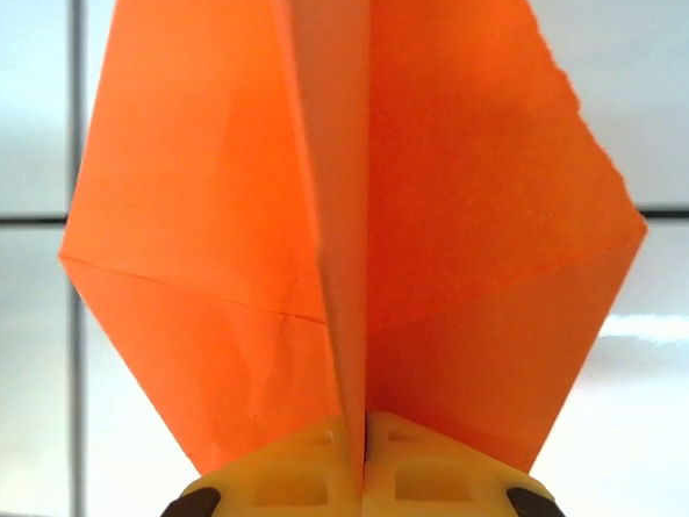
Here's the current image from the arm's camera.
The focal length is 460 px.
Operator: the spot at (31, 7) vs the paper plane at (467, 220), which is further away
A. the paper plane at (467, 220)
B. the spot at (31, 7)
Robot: B
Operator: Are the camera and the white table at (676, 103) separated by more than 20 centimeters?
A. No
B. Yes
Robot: A
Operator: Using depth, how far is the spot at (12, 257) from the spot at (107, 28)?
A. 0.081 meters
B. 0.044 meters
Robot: A
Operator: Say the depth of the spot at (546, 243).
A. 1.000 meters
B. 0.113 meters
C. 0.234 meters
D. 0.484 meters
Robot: B
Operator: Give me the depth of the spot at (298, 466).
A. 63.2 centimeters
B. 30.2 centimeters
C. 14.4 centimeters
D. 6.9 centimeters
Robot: D
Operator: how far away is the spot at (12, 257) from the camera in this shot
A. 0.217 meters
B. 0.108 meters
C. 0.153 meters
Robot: C
